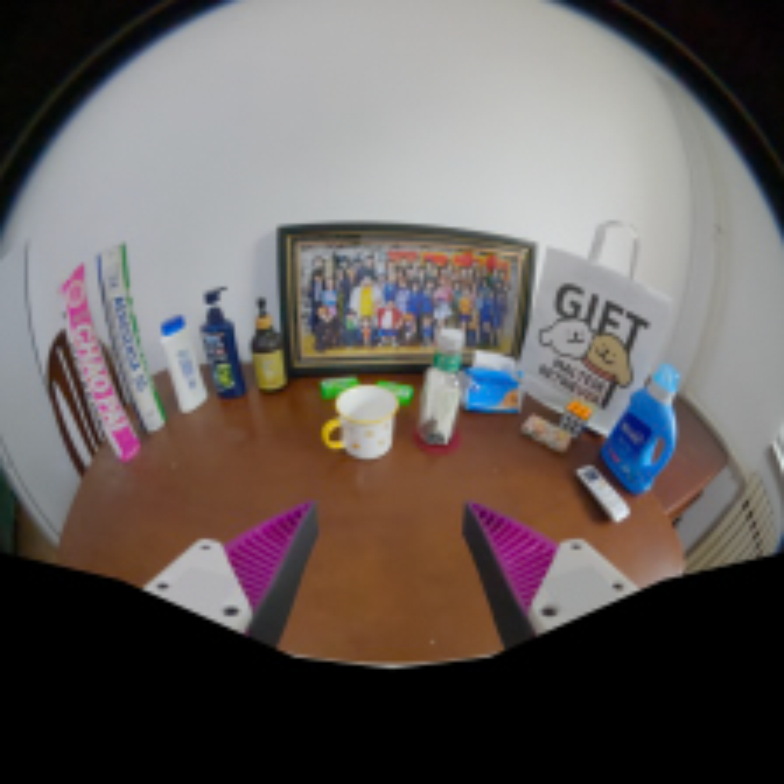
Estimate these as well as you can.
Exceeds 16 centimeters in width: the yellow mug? No.
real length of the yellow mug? About 11.6 centimeters.
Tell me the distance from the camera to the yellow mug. About 44.0 centimeters.
